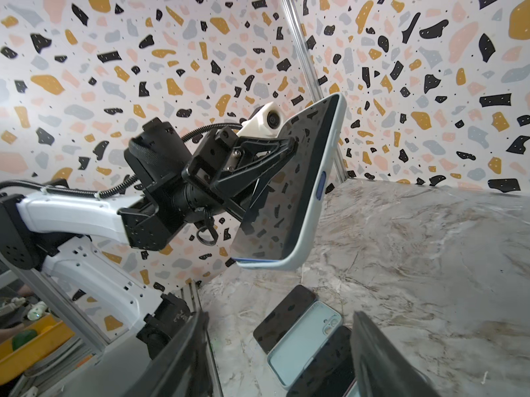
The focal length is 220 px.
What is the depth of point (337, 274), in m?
0.525
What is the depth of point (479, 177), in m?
0.579
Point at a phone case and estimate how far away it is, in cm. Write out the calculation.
Position in the image: (291, 354)
Opposite edges: (288, 331), (315, 353)
Span in the image = √((315 - 288)² + (353 - 331)²) = 35 px
True span ≈ 6.6 cm
Distance from the camera = focal length × true span / span in the image = 220 × 6.6 / 35 = 41.5 cm
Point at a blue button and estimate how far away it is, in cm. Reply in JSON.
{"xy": [322, 179], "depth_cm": 14.9}
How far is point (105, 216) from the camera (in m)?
0.310
